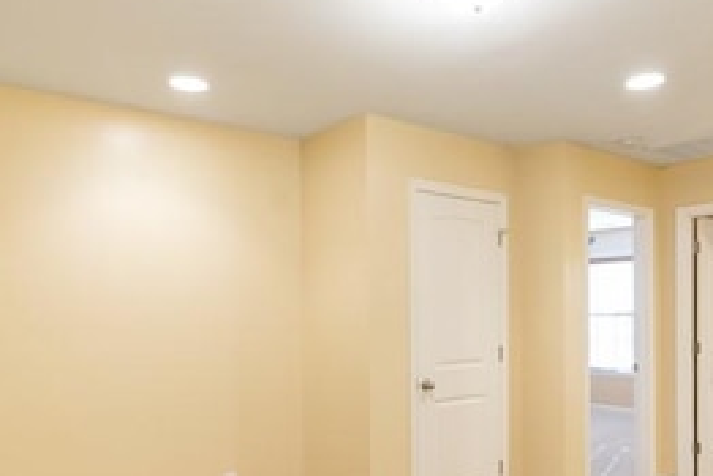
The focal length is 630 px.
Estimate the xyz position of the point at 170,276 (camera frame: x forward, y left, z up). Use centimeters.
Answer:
(346, 98, -23)

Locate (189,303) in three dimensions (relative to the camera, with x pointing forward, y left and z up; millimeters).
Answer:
(3509, 902, -387)

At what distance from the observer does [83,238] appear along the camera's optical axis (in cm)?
321

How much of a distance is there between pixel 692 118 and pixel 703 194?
3.68ft

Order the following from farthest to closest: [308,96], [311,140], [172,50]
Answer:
1. [311,140]
2. [308,96]
3. [172,50]

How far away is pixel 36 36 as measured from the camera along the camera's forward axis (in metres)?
2.60

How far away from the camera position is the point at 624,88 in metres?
3.12

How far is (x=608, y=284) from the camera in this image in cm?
879

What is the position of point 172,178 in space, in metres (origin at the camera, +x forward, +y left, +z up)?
(3.54, 0.97, 0.29)

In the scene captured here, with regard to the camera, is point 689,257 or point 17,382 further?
point 689,257

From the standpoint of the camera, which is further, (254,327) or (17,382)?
(254,327)

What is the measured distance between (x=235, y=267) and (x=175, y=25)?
1.53 metres

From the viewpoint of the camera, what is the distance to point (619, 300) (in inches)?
340

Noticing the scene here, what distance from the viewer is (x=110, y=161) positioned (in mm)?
3346

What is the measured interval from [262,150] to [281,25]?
4.76 feet

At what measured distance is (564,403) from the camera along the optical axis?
12.5 ft

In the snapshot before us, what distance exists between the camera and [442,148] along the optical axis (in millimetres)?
3887

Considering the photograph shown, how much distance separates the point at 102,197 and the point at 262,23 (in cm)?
137

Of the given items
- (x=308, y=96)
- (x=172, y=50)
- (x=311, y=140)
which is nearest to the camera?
(x=172, y=50)

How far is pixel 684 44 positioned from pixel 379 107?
1.47m

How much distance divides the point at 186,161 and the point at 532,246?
2.20 m

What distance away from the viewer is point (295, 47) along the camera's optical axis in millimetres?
2706
